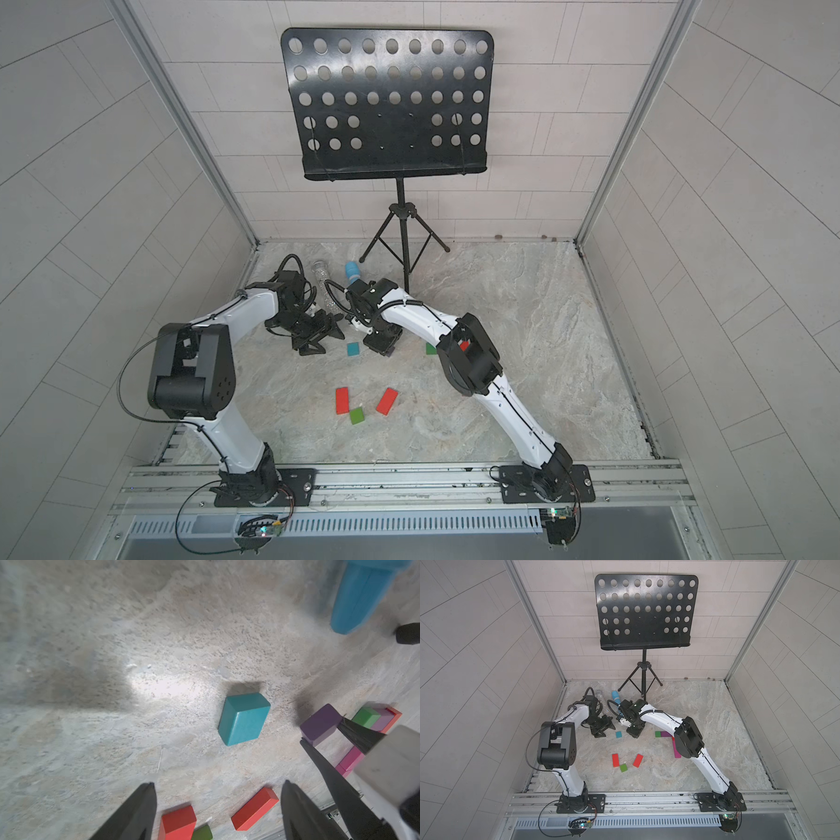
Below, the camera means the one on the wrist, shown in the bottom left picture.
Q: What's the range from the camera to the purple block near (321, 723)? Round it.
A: 7 inches
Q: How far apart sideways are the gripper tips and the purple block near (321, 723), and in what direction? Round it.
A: 4 inches right
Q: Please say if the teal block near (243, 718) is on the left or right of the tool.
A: Right
